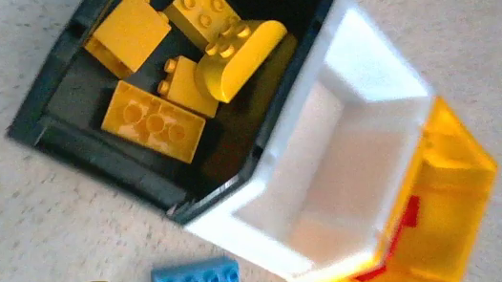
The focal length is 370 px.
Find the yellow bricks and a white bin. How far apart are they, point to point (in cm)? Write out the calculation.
Yellow bricks: at (155, 120), depth ≈ 24.0 cm
White bin: at (360, 63), depth ≈ 29.0 cm
Difference across the image ≈ 16.2 cm
Depth difference = 29.0 - 24.0 = 5.0 cm
Distance = sqrt(difference across the image^2 + depth difference^2) = sqrt(16.2^2 + 5.0^2) = 17.0 cm
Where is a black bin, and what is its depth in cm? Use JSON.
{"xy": [54, 125], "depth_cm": 19.4}
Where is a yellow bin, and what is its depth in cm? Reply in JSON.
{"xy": [465, 168], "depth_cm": 35.0}
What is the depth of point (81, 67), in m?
0.236
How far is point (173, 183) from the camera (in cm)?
22.9
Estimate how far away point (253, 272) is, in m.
0.314
